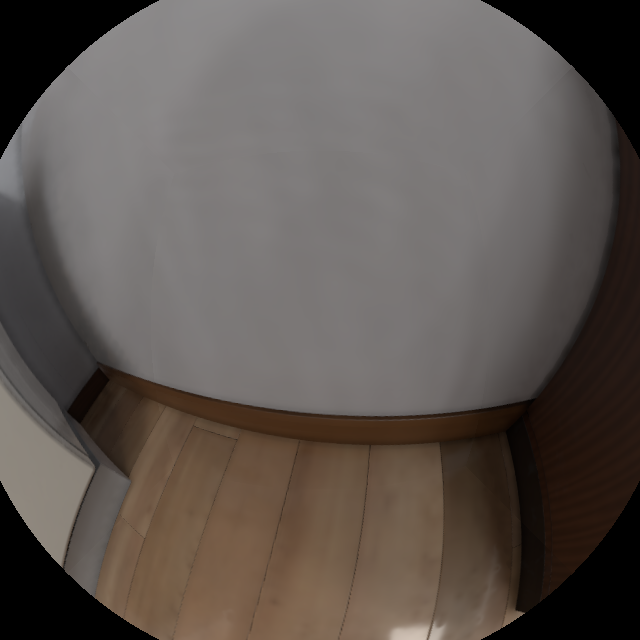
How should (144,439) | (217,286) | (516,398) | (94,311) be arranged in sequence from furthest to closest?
(144,439), (94,311), (516,398), (217,286)

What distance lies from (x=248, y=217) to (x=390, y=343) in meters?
0.183

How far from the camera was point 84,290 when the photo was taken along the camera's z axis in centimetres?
27.8

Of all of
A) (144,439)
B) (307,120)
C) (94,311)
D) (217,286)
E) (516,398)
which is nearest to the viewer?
(307,120)

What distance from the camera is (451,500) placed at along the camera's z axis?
22.9 centimetres

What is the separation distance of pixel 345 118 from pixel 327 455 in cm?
47.3

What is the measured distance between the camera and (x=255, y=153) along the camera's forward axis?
0.126 m

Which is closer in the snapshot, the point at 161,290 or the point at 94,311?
the point at 161,290

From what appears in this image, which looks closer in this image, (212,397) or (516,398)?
(516,398)

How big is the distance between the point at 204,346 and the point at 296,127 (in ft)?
0.938

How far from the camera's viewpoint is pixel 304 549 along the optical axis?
0.681 ft

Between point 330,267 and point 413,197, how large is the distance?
8.9 centimetres

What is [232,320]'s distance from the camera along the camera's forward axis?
0.236 metres

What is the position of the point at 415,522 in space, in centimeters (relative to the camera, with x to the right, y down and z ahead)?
(15.7, 33.3, 21.7)

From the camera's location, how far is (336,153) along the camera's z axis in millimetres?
121

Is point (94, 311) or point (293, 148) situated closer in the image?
point (293, 148)

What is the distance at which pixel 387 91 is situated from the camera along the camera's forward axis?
83mm

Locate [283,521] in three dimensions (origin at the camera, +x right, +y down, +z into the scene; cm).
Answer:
(-6.3, 34.8, 25.4)

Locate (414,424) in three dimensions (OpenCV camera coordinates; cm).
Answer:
(15.0, 16.6, 29.3)

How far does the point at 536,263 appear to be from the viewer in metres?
0.127

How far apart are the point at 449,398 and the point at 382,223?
10.26 inches

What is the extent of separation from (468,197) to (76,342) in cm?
114.0

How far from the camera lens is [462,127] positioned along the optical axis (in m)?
0.086
